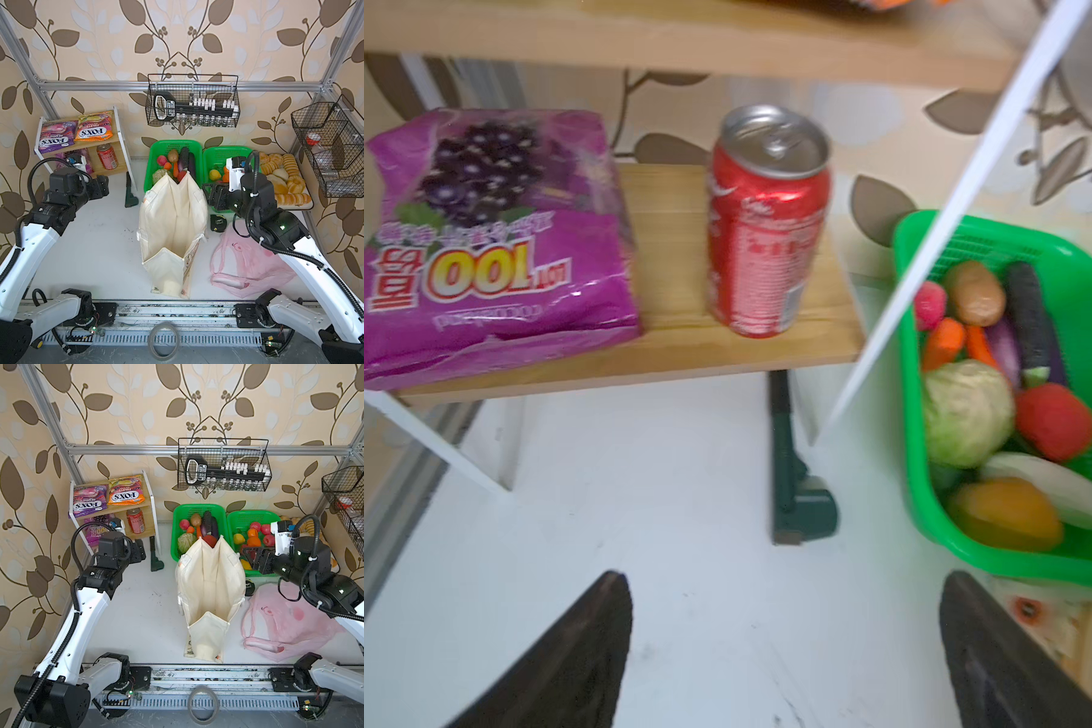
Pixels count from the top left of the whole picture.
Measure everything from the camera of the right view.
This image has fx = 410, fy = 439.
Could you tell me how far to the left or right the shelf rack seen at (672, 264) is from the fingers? 81 mm left
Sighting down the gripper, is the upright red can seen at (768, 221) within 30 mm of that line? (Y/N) N
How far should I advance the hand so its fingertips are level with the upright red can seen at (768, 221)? 137 mm
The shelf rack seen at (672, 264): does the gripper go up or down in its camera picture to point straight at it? Up
